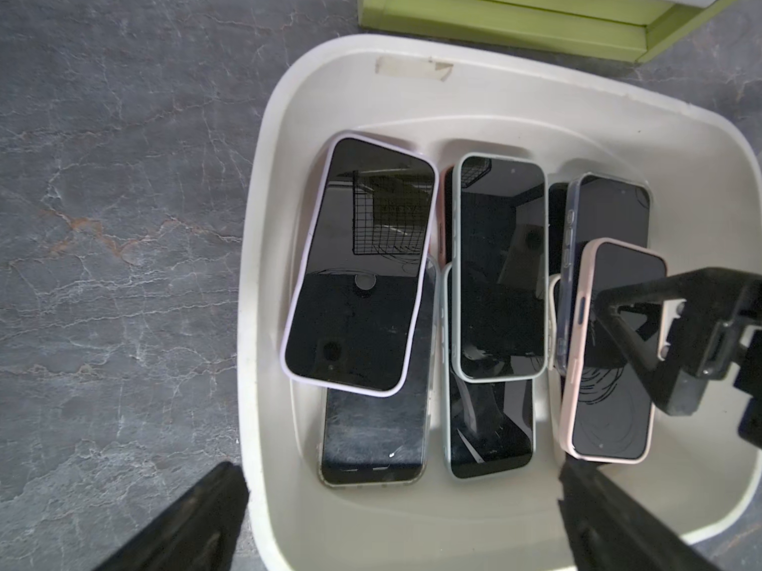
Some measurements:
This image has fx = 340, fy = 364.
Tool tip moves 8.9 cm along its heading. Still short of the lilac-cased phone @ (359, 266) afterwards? yes
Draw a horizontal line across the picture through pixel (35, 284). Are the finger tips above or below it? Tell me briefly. The finger tips appear below pixel (35, 284) in the picture.
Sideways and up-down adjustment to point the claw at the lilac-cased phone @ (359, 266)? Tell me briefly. 2.5 cm left and 0.2 cm up, roughly.
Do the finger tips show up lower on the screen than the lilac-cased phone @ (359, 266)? Yes.
